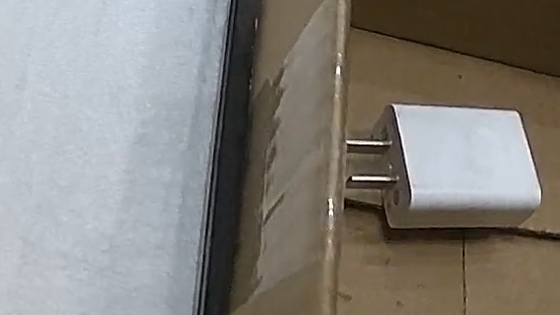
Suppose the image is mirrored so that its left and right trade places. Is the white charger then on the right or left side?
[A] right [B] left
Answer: B
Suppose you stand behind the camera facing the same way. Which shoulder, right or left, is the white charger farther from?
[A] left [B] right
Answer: A
